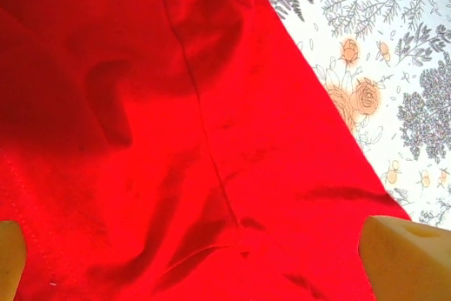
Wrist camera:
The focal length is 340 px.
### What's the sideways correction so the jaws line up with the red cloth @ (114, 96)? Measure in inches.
Left 1.5 inches.

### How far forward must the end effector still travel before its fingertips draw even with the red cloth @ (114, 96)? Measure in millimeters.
Around 83 millimeters.

